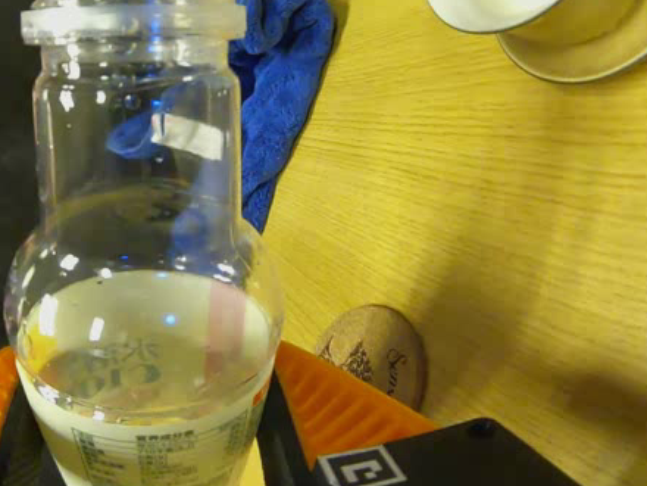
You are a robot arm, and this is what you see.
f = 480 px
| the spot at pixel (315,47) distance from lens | 315 mm |
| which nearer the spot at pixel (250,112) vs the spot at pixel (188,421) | the spot at pixel (188,421) |
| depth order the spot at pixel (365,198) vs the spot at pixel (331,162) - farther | the spot at pixel (331,162) |
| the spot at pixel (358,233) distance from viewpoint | 256 mm |
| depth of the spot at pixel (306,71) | 324 mm |
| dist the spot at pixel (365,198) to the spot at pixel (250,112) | 154 mm |
